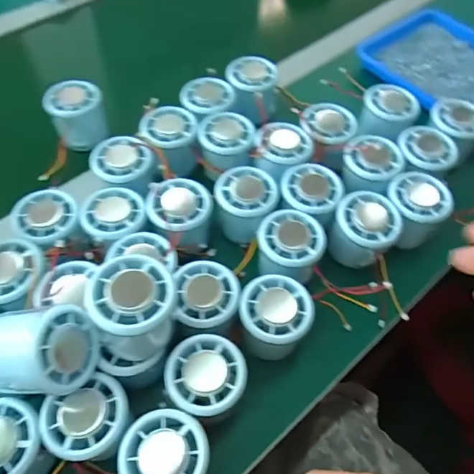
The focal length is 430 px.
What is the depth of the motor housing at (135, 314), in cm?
30.3
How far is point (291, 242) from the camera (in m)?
0.37
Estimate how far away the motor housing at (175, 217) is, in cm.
41.1
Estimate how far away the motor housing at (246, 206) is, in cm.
42.4
